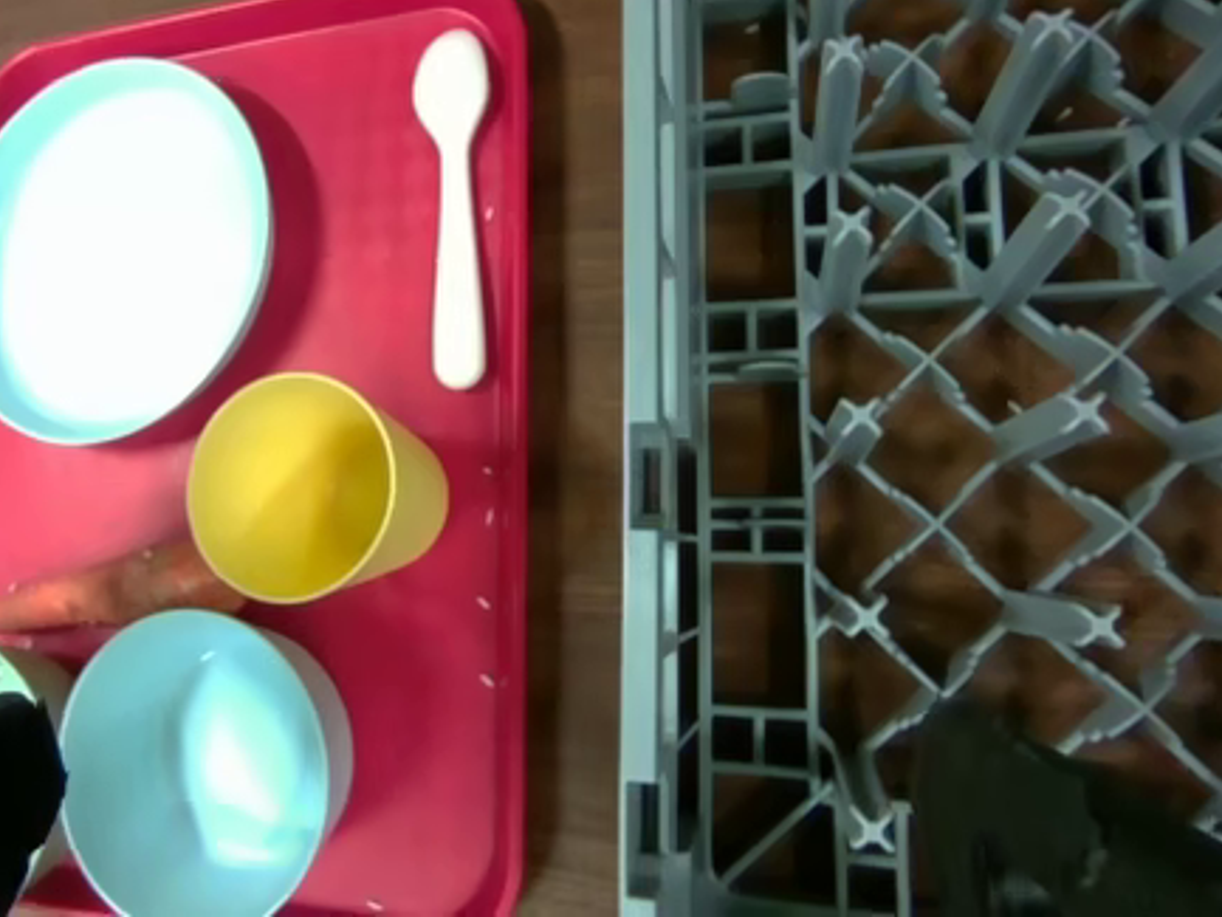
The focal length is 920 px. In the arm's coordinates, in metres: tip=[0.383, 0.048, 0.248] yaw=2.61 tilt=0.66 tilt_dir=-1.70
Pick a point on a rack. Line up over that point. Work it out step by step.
Rack: pixel (656, 241)
Going straight down, the gripper lands at: (650, 635)
Error right in the picture: about 0.003 m
Error up in the picture: about 0.109 m
Picture right, in the arm's axes = (cos(yaw), sin(yaw)) = (cos(2.61), sin(2.61)) = (-0.862, 0.507)
Picture up, in the arm's axes = (-sin(yaw), cos(yaw)) = (-0.507, -0.862)
Move = error right * picture right + error up * picture up = 0.003 * (-0.862, 0.507) + 0.109 * (-0.507, -0.862) = (-0.058, -0.092) m
New position = tip + move = (0.383, 0.048) + (-0.058, -0.092) = (0.325, -0.044) m
Distance to move = sqrt((-0.058)^2 + (-0.092)^2) = 0.109 m
Lined up before moving (within 0.02 m)? 0.109 >= 0.02, so no
